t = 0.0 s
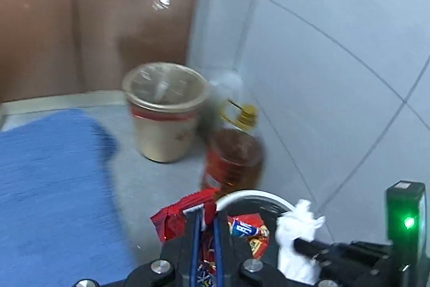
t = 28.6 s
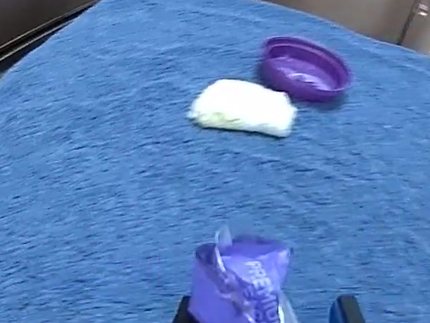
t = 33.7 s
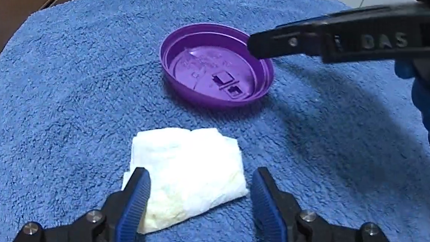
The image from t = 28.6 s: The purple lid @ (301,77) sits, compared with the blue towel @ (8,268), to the right in the photo.
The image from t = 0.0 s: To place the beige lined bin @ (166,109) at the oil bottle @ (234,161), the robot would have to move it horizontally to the right in the image.
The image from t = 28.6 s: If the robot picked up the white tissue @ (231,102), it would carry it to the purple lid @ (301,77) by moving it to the right in the frame.
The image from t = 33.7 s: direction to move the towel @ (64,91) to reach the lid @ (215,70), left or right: right
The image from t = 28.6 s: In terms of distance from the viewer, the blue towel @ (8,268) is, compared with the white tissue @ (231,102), closer.
